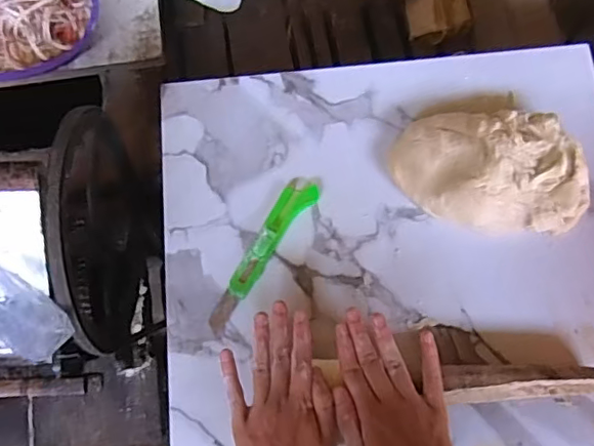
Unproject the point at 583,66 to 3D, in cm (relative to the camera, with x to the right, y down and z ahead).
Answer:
(32.7, -17.9, 66.3)

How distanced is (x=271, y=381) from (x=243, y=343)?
7.2 cm

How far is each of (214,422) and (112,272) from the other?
205 millimetres

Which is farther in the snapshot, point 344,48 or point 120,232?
point 344,48

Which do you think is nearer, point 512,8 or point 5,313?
point 5,313

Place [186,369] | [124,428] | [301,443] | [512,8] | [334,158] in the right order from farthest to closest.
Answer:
[512,8] > [124,428] > [334,158] > [186,369] > [301,443]

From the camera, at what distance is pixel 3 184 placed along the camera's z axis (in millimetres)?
544

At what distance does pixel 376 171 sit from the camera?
2.099 ft

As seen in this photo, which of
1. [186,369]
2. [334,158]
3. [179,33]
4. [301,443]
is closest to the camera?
[301,443]

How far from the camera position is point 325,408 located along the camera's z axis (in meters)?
0.52

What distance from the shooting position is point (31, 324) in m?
0.52

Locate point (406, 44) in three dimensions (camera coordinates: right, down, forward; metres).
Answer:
(0.209, -0.342, 1.112)

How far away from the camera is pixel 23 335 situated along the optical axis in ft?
1.72

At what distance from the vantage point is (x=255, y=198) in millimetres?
636

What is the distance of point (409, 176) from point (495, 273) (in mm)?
135

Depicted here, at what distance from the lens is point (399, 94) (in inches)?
26.11

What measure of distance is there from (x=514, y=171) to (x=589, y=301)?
15.6 cm

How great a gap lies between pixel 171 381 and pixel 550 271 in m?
0.41

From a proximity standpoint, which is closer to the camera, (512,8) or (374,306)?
(374,306)

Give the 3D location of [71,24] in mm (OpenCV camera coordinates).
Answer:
(-338, -297, 868)

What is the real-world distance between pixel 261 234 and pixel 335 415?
19.6 centimetres

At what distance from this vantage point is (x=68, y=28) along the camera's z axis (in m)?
0.87

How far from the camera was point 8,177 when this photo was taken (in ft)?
1.78
